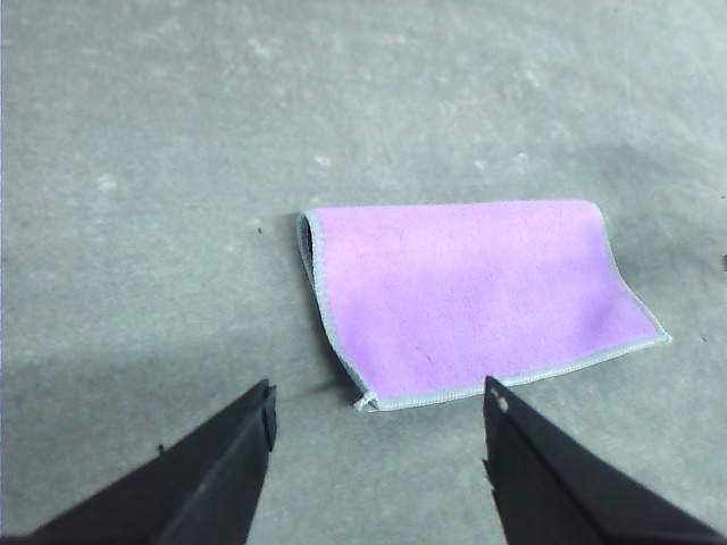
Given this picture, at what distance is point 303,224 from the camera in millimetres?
303

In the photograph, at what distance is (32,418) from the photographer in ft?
0.71

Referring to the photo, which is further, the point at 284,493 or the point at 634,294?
the point at 634,294

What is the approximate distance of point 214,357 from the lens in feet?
0.84

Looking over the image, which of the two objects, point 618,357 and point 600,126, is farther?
point 600,126

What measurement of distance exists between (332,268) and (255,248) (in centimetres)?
4.5

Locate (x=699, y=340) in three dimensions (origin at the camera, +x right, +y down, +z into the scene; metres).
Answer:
(0.258, 0.055, 0.417)

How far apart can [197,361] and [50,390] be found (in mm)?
61

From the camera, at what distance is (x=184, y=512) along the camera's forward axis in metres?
0.08

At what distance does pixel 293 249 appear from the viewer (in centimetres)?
30.0

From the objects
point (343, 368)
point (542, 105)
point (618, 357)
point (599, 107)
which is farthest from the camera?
point (599, 107)

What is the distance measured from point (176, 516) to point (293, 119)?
29.7cm

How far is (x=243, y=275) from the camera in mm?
281

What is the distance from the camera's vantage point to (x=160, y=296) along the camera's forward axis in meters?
0.26

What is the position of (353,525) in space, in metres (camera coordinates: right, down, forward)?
(-0.012, 0.123, 0.252)

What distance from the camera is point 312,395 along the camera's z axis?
0.27m

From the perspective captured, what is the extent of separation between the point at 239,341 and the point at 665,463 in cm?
29.2

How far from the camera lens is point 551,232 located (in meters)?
0.37

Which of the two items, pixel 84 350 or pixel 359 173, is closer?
pixel 84 350

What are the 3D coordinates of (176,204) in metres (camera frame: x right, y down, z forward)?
(-0.110, -0.036, 0.282)

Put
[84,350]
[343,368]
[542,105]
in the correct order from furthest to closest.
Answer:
[542,105], [343,368], [84,350]

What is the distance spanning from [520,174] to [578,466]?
1.149 feet

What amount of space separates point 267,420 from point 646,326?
337 mm
